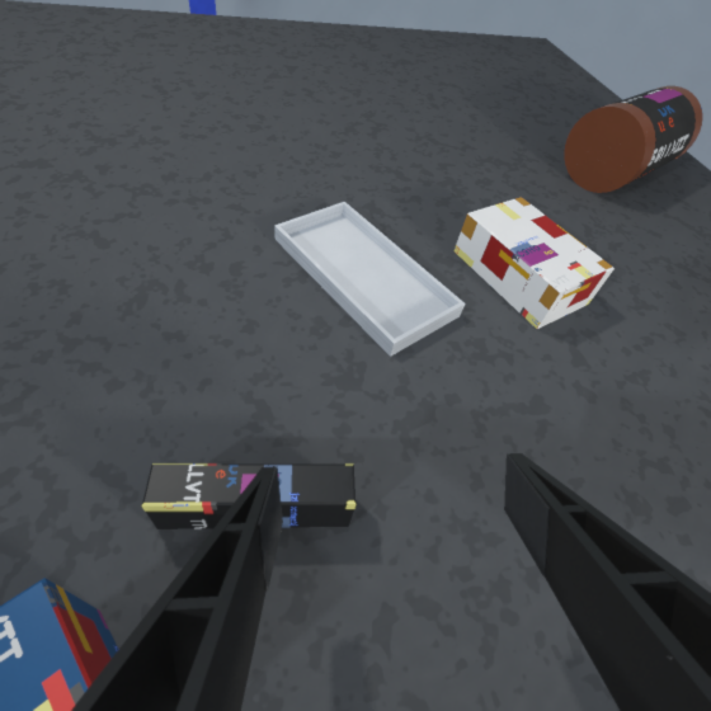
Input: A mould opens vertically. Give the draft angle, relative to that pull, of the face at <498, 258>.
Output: 0 deg.
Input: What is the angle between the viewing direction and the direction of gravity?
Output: 39 deg.
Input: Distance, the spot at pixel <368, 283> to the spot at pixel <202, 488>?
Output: 15.0 centimeters.
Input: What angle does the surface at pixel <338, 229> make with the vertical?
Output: 90 deg.
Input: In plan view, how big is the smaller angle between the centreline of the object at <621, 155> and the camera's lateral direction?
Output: 39 deg.
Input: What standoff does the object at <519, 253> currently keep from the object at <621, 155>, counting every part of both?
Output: 10.9 centimeters.
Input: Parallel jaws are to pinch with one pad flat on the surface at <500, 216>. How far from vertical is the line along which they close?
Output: 0 deg.
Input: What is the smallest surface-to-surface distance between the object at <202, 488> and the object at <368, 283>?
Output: 7.5 centimeters.
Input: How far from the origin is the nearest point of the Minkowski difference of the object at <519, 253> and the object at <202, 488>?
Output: 14.5 centimeters.
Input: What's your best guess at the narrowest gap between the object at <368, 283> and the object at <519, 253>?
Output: 3.4 centimeters.
